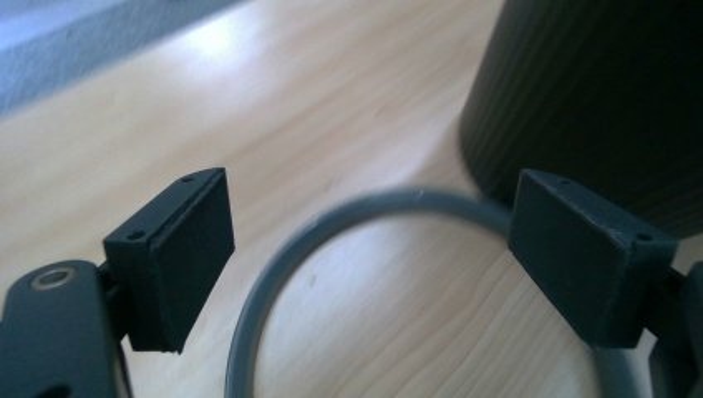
Is it the point at <494, 282> or the point at <521, 65> that's closer to the camera? the point at <521, 65>
Is it the point at <440, 98> or the point at <60, 35> that's closer to the camera? the point at <440, 98>
Is it the point at <642, 156> or the point at <188, 201> that's closer to the camera? the point at <188, 201>
need distance the point at <624, 315> to the point at <494, 282>
Roughly is fine. approx. 20 centimeters
